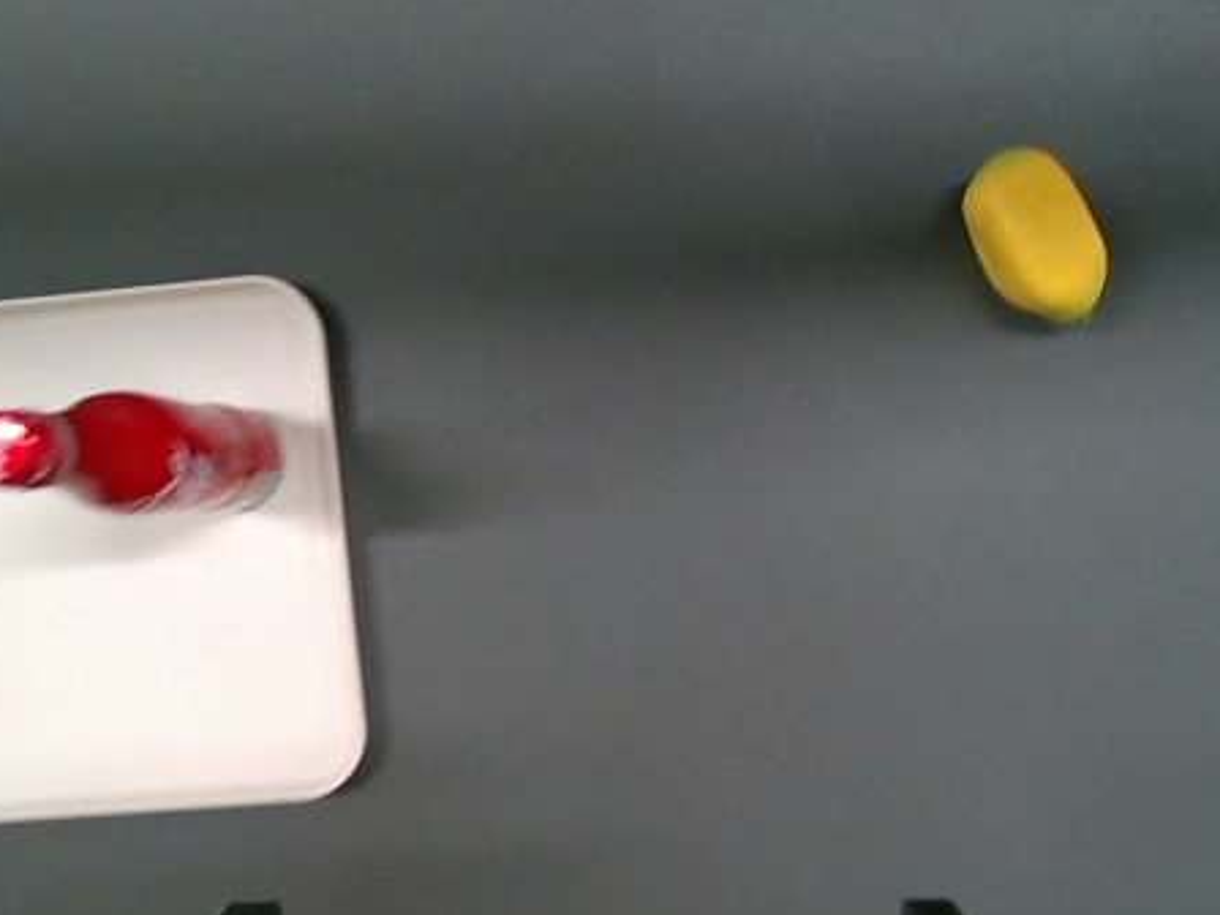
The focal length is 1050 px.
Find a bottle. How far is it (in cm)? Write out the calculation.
Location: (134, 450)
Endpoints: (121, 393), (121, 510)
Span in pixels = 510 - 393 = 117 px
Physical span ~ 4.6 cm
Depth = focal length * physical span / span in pixels = 1050 * 4.6 / 117 = 41.3 cm
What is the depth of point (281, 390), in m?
0.536
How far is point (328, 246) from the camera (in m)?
0.531
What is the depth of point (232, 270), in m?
0.533
